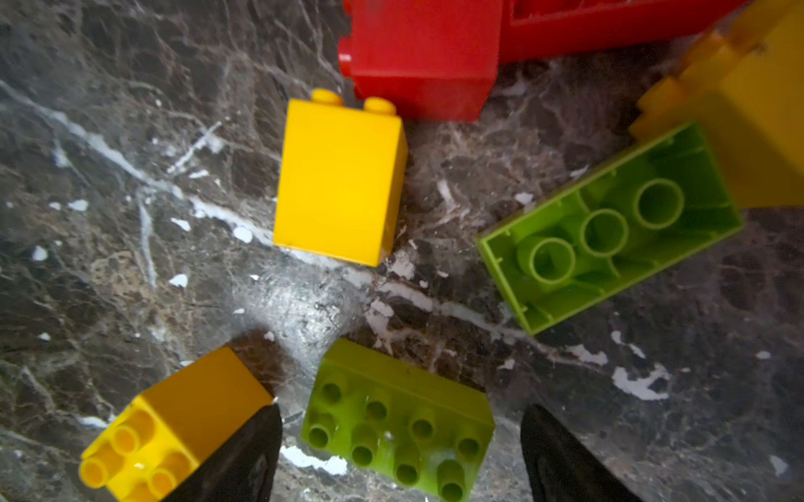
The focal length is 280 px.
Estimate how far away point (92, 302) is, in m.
0.127
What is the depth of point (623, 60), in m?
0.096
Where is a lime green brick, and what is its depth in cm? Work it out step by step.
Location: (397, 426)
Edge pixels: (313, 389), (485, 455)
Apparent size = √((485 − 313)² + (455 − 389)²) = 184 px
True size ≈ 6.1 cm
Distance from the camera = focal length × true size ÷ apparent size = 280 × 6.1 ÷ 184 = 9.3 cm
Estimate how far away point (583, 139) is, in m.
0.100
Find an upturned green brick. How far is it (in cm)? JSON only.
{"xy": [608, 226], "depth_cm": 8.6}
